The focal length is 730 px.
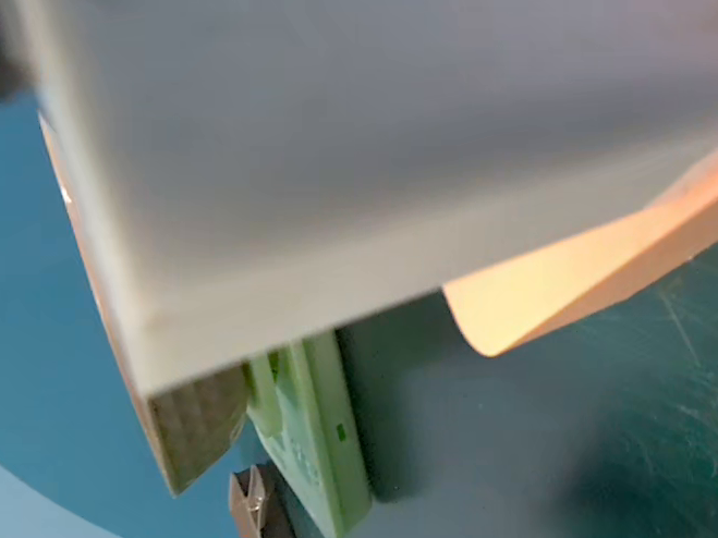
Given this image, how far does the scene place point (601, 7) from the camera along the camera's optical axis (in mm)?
50

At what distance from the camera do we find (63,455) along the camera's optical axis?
2.606 ft

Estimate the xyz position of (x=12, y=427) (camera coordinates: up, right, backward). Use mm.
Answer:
(-126, -274, -790)

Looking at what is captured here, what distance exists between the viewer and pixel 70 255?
80.0 centimetres

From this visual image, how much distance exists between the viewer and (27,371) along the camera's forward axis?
0.793 meters

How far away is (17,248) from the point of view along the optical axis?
31.33 inches

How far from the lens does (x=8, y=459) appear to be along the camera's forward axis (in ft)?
2.585

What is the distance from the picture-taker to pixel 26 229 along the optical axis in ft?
2.617

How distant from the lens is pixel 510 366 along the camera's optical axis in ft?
0.616

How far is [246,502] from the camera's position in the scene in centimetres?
60.8
